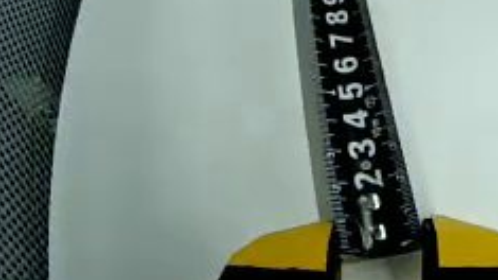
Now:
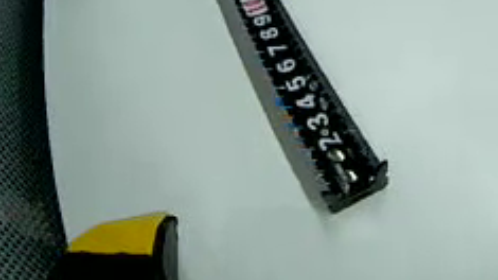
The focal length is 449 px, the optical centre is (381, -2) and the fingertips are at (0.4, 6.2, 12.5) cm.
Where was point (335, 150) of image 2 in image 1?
[372, 193]
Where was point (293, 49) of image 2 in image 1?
[360, 46]
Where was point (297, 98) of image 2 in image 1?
[347, 111]
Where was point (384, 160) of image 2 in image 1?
[425, 220]
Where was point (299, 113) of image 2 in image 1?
[343, 130]
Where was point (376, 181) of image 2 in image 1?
[408, 247]
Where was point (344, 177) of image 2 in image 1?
[370, 228]
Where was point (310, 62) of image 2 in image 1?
[375, 69]
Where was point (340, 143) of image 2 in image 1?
[380, 186]
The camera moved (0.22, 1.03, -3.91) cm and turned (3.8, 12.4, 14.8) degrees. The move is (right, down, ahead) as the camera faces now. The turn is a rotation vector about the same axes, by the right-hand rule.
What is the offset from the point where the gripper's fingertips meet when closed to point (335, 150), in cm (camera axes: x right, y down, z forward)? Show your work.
Match in image 1: (372, 193)
Lens distortion: noticeable, but triangulation still works here
Corrected for the turn = (372, 193) rotated by (-3.8, -12.4, -14.8) degrees = (329, 241)
Parallax in y = 241 - 150 = 91 px
Pixels from centre = 241 - (-2) = 243 px
Depth = (focal length × move down - pixels from centre × move ahead) / parallax = (449 × 1.03 - 243 × (-3.91)) / 91 = (462.47 - (-950.13)) / 91 = 1412.6 / 91 = 15.5 cm
Right of the camera ≈ -1.7 cm
Down from the camera ≈ 5.5 cm
Offset = (right, down, depth) - fingertips = (-1.7, 5.5, 15.5) - (0.4, 6.2, 12.5) = (-2.1, -0.7, 3.0) cm
Between the fingers? no
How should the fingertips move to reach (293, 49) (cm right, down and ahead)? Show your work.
Match in image 1: (360, 46)
Lens distortion: small
Corrected for the turn = (360, 46) rotated by (-3.8, -12.4, -14.8) degrees = (278, 95)
Parallax in y = 95 - 49 = 46 px
Pixels from centre = 95 - (-2) = 97 px
Depth = (focal length × move down - pixels from centre × move ahead) / parallax = (449 × 1.03 - 97 × (-3.91)) / 46 = (462.47 - (-379.27)) / 46 = 841.74 / 46 = 18.3 cm
Right of the camera = (x - centre x) × depth / focal length = (293 - 381) × 18.3 / 449 = -3.6 cm
Down from the camera = (y - centre y) × depth / focal length = (49 - (-2)) × 18.3 / 449 = 2.1 cm
Offset = (right, down, depth) - fingertips = (-3.6, 2.1, 18.3) - (0.4, 6.2, 12.5) = (-4.0, -4.1, 5.8) cm
Between the fingers? no
